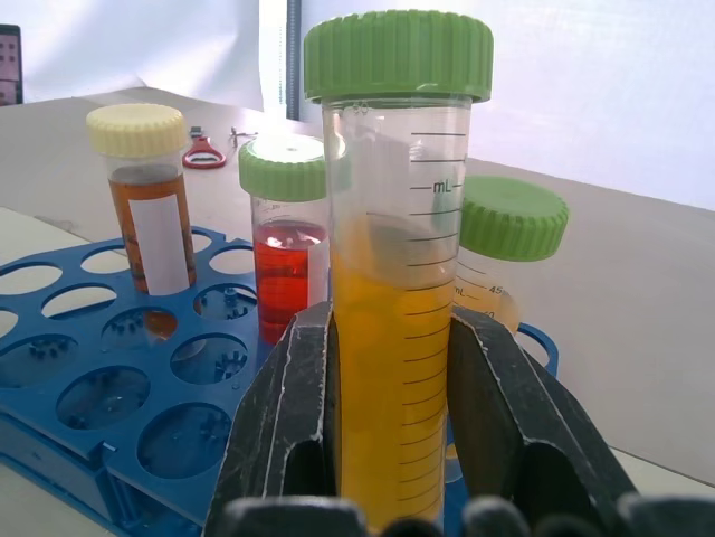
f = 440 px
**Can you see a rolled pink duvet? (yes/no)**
No

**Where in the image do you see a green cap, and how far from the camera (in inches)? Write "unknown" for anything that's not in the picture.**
x=498, y=253, 4.9 inches

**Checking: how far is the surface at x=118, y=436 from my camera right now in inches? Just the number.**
5.1

